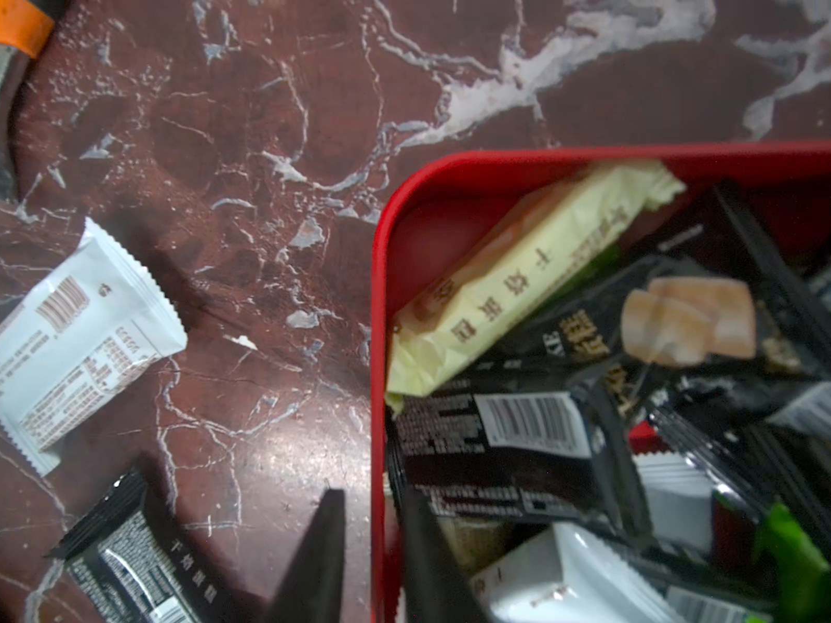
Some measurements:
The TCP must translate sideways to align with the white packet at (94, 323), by 105 mm left.
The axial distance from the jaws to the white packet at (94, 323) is 52 mm.
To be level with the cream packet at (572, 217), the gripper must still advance 17 mm.
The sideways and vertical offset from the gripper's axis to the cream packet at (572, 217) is 45 mm right and 69 mm up.
